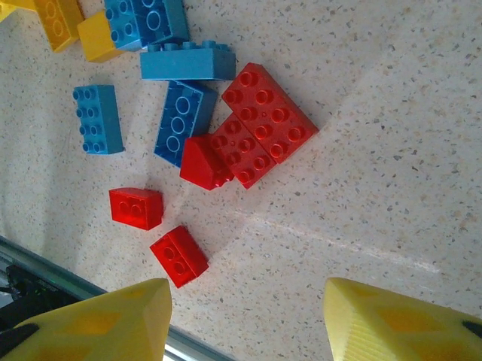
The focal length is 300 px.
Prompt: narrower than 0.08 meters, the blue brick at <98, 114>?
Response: yes

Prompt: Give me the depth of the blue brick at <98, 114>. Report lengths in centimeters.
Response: 26.8 centimeters

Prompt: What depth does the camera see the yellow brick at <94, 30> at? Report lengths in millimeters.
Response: 248 millimeters

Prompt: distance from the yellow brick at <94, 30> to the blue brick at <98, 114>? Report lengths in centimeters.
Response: 7.0 centimeters

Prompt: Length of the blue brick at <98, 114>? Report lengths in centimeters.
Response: 6.2 centimeters

